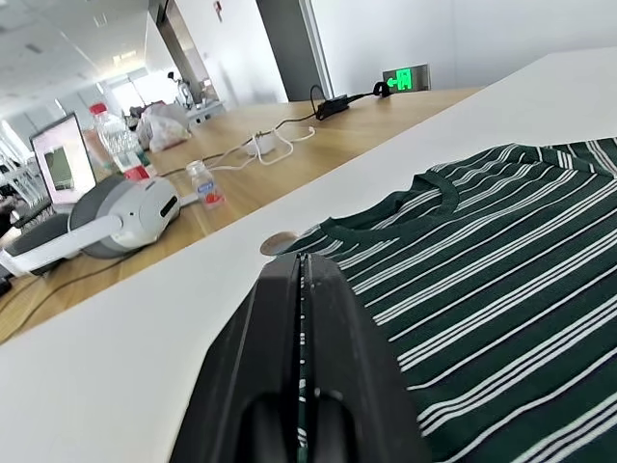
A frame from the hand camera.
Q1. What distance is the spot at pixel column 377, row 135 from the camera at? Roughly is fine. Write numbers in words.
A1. Fifty-nine centimetres

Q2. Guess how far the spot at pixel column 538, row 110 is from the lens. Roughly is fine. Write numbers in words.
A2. Forty-five centimetres

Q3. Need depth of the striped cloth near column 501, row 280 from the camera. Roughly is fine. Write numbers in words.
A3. Twenty-two centimetres

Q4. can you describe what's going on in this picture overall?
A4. a dark green shirt with white stripes is laid out on a white surface, with a black gripper reaching in from the bottom. behind it is a wooden table with bottles, cables, a laptop and a white and grey device. it looks like a bright indoor workspace or lab.

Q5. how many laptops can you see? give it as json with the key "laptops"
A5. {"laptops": 1}

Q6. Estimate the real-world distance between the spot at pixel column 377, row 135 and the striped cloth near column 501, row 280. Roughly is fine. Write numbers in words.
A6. Forty-five centimetres

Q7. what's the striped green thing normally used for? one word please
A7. wearing

